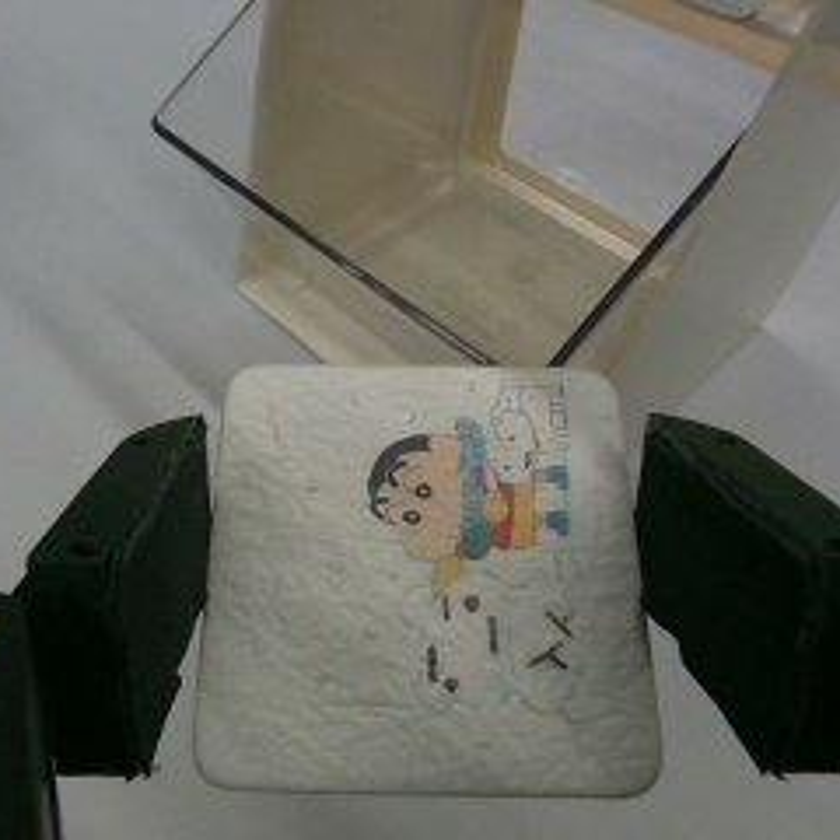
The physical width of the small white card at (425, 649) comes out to 5cm.
